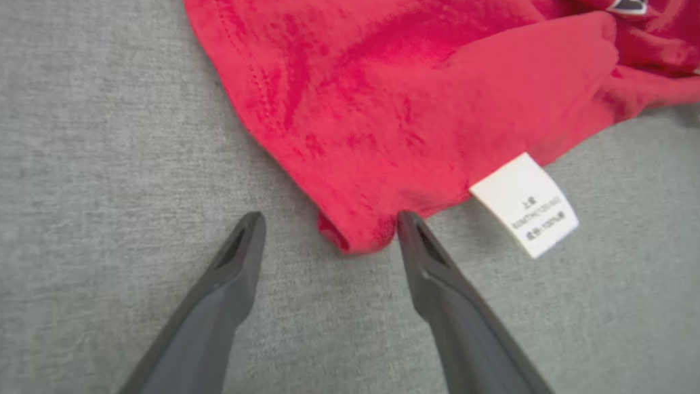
Q1. For the spot at (x=609, y=225) and the spot at (x=688, y=216), whose distance to the camera is larger?
A1. The spot at (x=688, y=216) is deeper.

Q2. For this image, is the spot at (x=546, y=309) less than 30 cm away from the camera? Answer yes or no.
A2. yes

Q3. distance camera the spot at (x=95, y=110)
A3. It's roughly 9 cm from the lens.

